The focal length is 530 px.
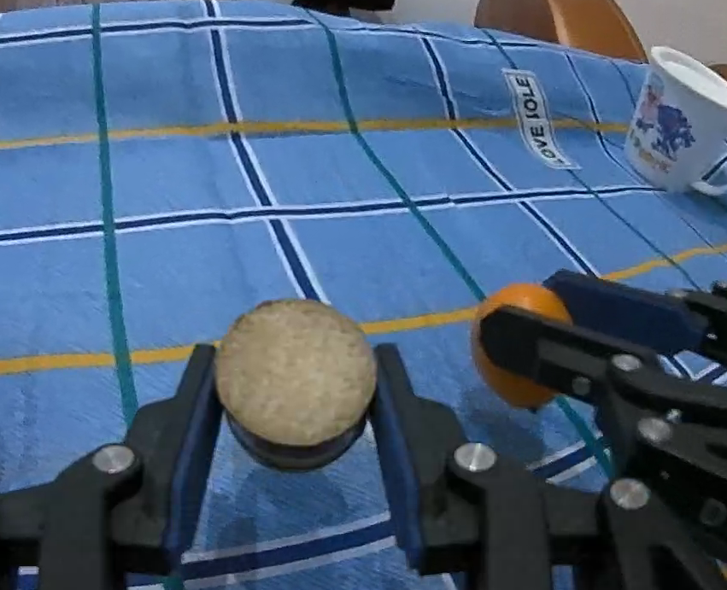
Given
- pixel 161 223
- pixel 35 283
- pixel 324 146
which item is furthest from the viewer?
pixel 324 146

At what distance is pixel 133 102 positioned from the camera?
0.899 feet

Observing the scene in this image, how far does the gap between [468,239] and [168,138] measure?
0.583 feet

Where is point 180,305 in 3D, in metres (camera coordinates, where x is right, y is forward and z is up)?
(-0.071, 0.196, -0.005)

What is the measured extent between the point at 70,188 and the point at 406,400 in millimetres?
216

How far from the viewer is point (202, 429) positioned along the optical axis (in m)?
0.092

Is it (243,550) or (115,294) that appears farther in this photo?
(115,294)

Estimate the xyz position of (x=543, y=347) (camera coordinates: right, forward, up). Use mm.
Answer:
(49, 136, -15)

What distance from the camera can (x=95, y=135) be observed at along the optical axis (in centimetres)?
26.1

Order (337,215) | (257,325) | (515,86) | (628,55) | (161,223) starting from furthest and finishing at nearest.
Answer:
(628,55)
(515,86)
(337,215)
(161,223)
(257,325)

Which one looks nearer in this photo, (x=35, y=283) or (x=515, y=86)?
(x=35, y=283)

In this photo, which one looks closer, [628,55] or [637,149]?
[637,149]

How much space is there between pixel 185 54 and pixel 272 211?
0.131m

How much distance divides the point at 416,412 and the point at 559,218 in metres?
0.243

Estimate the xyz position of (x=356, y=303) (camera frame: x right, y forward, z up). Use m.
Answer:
(-0.003, 0.217, -0.004)

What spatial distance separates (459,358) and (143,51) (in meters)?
0.256

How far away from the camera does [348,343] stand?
112 millimetres

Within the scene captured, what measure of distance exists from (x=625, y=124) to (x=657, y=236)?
0.167 metres

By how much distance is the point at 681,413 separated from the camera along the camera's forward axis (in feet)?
0.318

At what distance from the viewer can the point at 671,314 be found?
0.145m

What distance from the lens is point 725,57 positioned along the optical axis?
209.1 cm

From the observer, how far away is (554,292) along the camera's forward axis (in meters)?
0.171

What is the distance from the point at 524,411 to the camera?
7.64 inches
